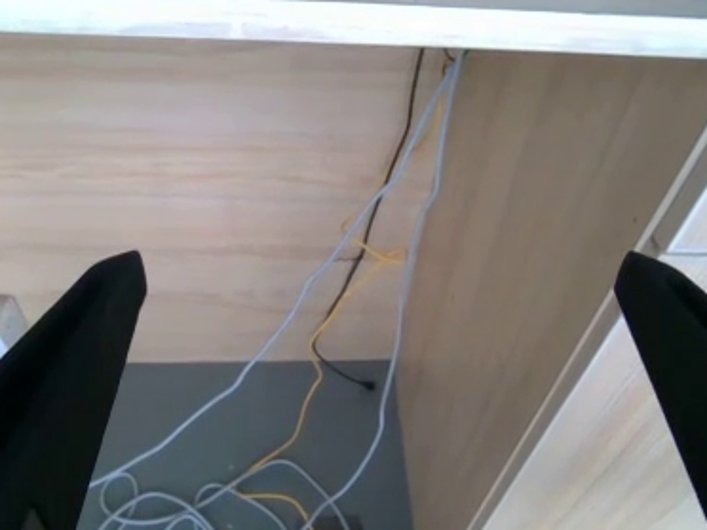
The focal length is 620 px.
measured depth of the spot at pixel x=249, y=489 (cm) = 119.7
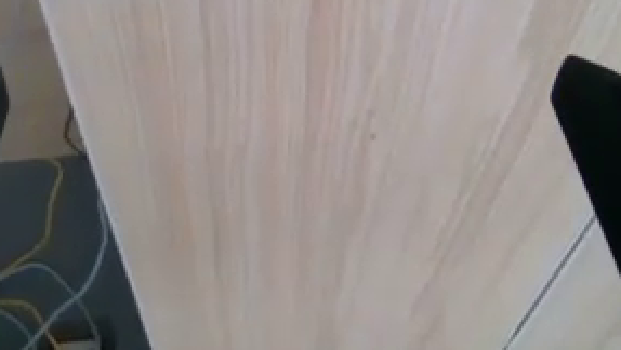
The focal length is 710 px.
measured depth of the spot at pixel x=451, y=3 (cm) = 50.7
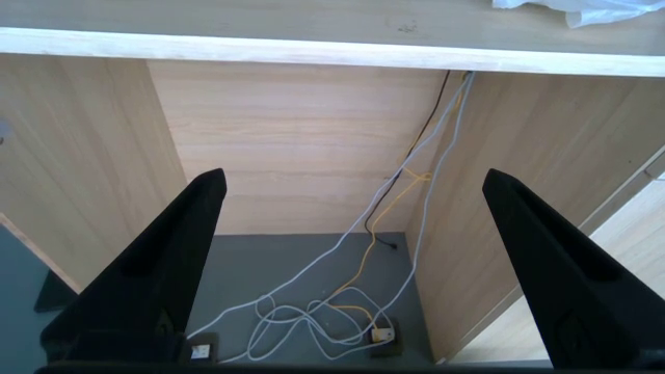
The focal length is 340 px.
measured depth of the spot at pixel x=640, y=203 (cm) = 49.6
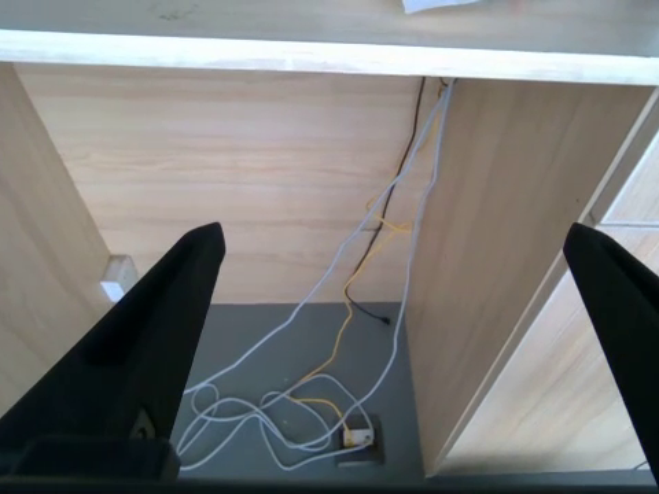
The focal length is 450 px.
measured depth of the spot at pixel x=560, y=384 (cm) = 65.3
